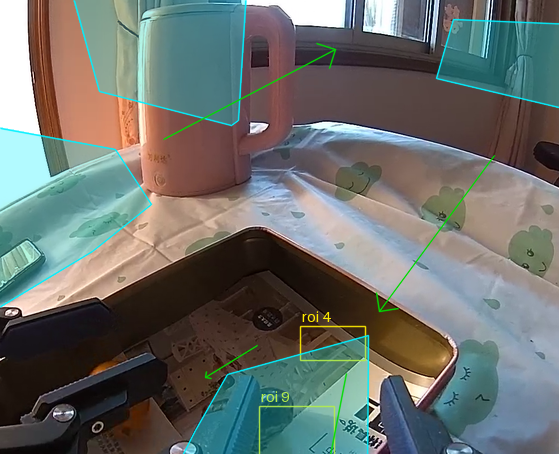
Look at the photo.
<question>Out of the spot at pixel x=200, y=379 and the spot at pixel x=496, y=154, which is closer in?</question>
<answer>the spot at pixel x=200, y=379</answer>
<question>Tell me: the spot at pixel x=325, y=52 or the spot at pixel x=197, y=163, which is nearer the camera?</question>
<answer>the spot at pixel x=197, y=163</answer>
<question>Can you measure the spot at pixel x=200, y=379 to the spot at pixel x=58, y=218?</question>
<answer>29.6 centimetres</answer>
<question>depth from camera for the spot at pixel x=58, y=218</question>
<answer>34.9 centimetres</answer>
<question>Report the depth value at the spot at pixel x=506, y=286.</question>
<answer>22.9 centimetres</answer>
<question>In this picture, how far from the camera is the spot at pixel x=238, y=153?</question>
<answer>38.4 centimetres</answer>
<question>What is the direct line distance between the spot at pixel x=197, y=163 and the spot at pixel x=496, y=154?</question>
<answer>214.1 centimetres</answer>
